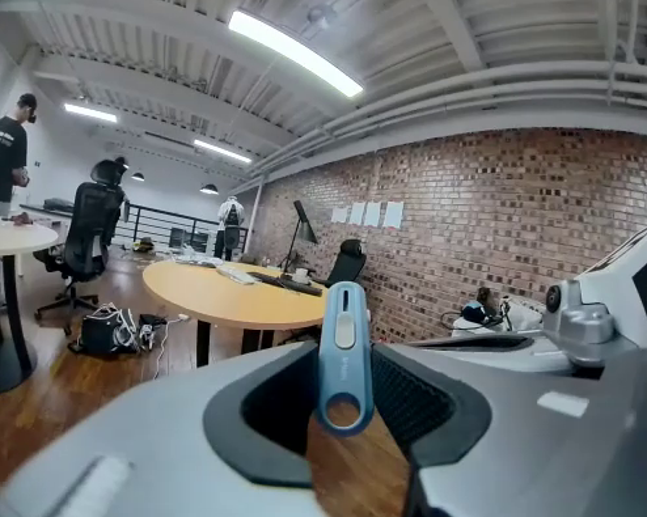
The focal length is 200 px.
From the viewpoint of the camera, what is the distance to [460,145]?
1.50 metres

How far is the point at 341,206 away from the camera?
9.098 ft

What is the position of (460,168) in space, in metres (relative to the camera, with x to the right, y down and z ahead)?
(1.286, -0.856, 1.504)

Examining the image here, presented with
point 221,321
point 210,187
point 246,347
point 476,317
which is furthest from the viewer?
point 210,187

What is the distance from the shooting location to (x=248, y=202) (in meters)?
5.82

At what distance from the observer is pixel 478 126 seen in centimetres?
134.4

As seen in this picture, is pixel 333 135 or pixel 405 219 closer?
pixel 405 219

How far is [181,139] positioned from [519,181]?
5996 millimetres

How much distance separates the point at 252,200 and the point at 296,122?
3.24 meters

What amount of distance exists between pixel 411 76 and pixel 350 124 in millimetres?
978

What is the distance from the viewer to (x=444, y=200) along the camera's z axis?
5.298 feet

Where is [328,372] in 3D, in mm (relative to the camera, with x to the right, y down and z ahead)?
(2, 67, 108)

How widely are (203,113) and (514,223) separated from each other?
167.68 inches

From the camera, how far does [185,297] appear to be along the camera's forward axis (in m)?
0.61

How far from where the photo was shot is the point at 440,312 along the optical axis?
1.54m

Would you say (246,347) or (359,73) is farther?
(359,73)

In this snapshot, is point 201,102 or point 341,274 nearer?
point 341,274

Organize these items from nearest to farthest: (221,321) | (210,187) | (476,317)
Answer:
(221,321), (476,317), (210,187)

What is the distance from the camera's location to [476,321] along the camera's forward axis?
0.96 metres

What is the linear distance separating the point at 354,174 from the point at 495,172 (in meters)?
1.80

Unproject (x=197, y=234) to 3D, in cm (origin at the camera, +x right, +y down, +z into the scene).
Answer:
(-321.8, -56.6, 461.1)

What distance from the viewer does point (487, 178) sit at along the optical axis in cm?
130.2

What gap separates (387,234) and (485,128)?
4.937 feet
